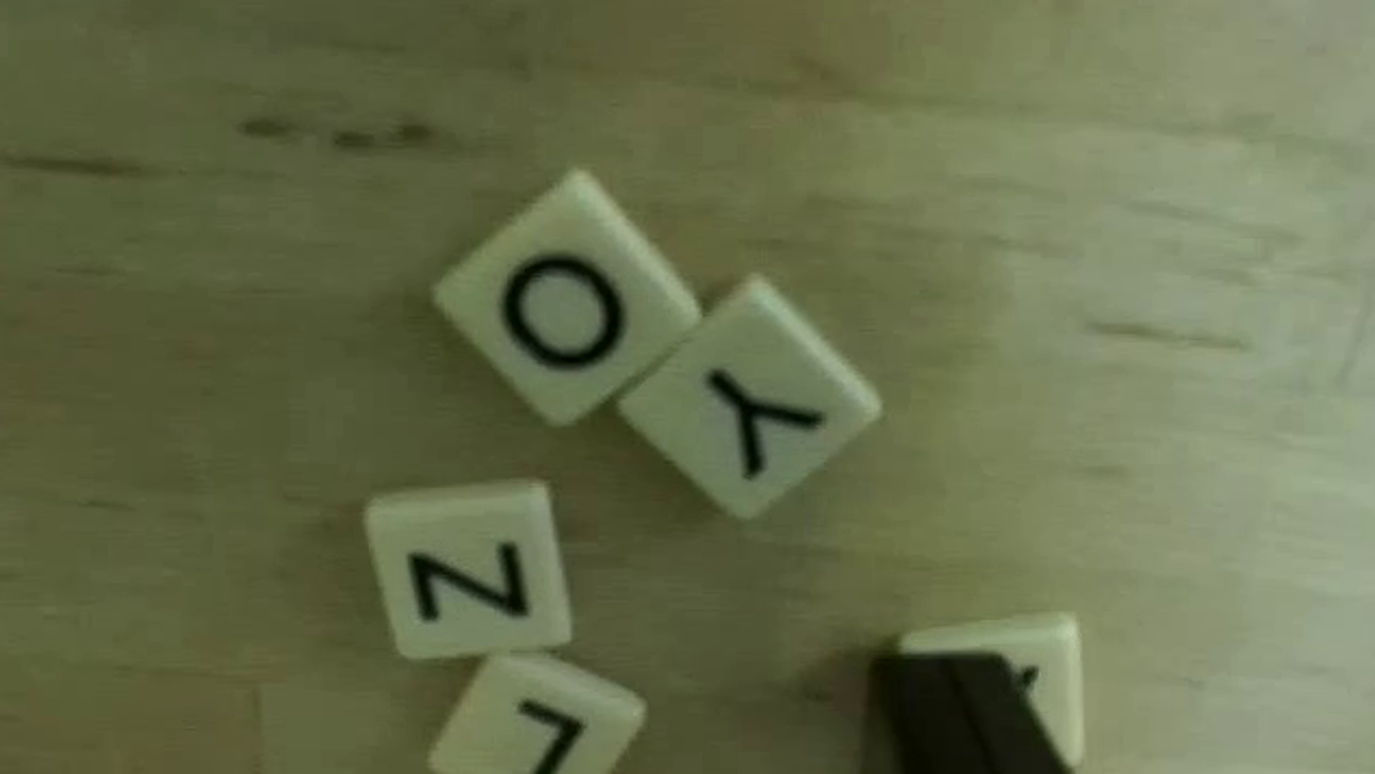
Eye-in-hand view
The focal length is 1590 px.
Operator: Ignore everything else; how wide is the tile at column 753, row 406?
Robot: About 0.019m.
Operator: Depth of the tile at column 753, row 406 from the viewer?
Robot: About 0.154m.
